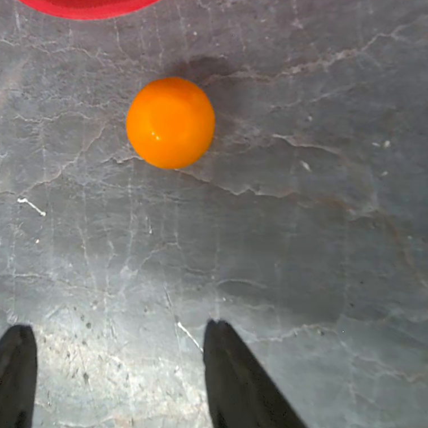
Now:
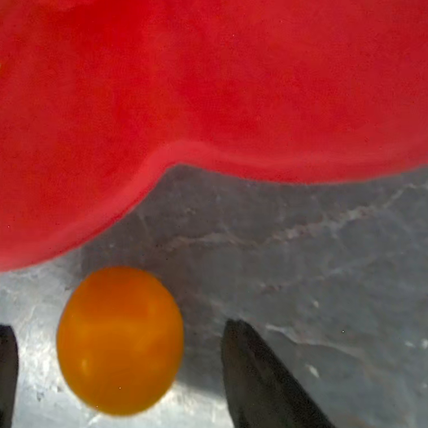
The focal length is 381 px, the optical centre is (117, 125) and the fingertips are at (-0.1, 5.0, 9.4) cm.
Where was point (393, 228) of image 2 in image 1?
[367, 64]
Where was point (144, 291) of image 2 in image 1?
[191, 91]
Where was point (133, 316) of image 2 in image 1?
[183, 99]
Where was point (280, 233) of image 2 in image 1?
[287, 70]
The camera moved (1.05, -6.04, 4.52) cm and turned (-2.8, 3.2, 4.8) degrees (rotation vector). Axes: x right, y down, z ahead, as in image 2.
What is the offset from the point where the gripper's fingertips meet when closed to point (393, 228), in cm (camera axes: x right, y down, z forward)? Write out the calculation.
Same point in image 1: (367, 64)
Lens distortion: small
Without the rotation = (367, 64) rotated by (2.8, -3.2, -4.8) degrees = (333, 28)
Shift in y = 28 − 228 = -200 px
Pixels from centre = 28 − 125 = -97 px
Depth = (focal length × move down − pixels from centre × move ahead) / shift = (381 × (-6.04) − (-97) × 4.52) / (-200) = (-2301.24 − (-438.44)) / (-200) = -1862.8 / (-200) = 9.3 cm
Right of the camera = (x − centre x) × depth / focal length = (393 − 117) × 9.3 / 381 = 6.7 cm
Down from the camera = (y − centre y) × depth / focal length = (228 − 125) × 9.3 / 381 = 2.5 cm
Offset = (right, down, depth) − fingertips = (6.7, 2.5, 9.3) − (-0.1, 5.0, 9.4) = (6.8, -2.5, -0.1) cm
Between the fingers? no
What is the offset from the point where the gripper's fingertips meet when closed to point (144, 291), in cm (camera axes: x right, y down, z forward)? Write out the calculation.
Same point in image 1: (191, 91)
Lens distortion: small
Without the rotation = (191, 91) rotated by (2.8, -3.2, -4.8) degrees = (166, 67)
Shift in y = 67 − 291 = -224 px
Pixels from centre = 67 − 125 = -58 px
Depth = (focal length × move down − pixels from centre × move ahead) / shift = (381 × (-6.04) − (-58) × 4.52) / (-224) = (-2301.24 − (-262.16)) / (-224) = -2039.08 / (-224) = 9.1 cm
Right of the camera ≈ 0.7 cm
Down from the camera ≈ 3.7 cm
Offset = (right, down, depth) − fingertips = (0.7, 3.7, 9.1) − (-0.1, 5.0, 9.4) = (0.8, -1.3, -0.3) cm
Between the fingers? maybe
